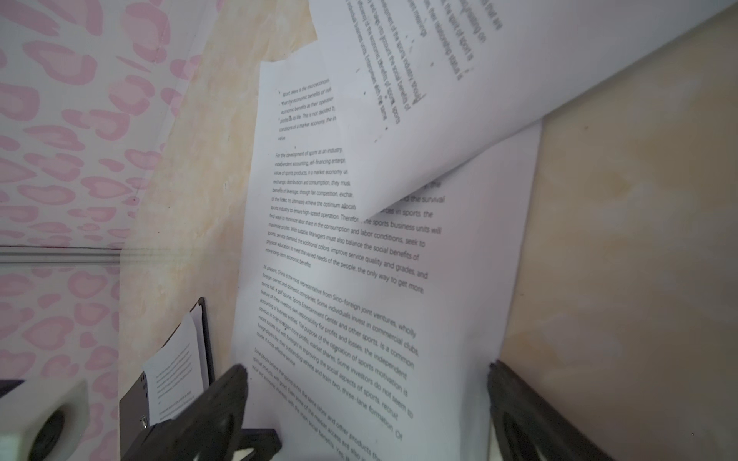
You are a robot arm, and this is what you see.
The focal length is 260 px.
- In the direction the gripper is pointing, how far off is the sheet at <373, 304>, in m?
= 0.04
